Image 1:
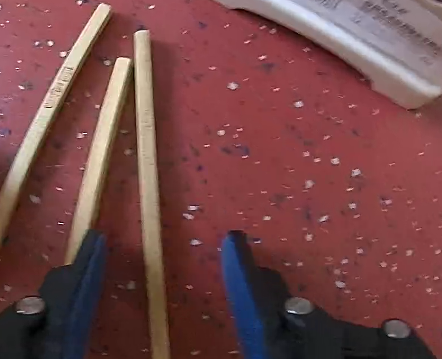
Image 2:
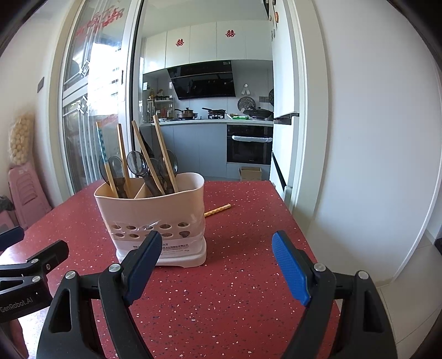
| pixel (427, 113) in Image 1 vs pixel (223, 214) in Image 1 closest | Pixel (223, 214) in Image 1 |
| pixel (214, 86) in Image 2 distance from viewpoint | 81.3 in |
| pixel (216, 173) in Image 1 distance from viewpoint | 5.4 in |
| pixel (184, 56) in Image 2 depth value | 67.3 in |
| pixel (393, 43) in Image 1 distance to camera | 5.1 in |
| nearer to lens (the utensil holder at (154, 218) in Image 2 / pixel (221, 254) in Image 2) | The utensil holder at (154, 218) in Image 2 |
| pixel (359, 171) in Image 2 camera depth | 15.0 in |
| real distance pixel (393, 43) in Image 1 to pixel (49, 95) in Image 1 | 5.8 in |
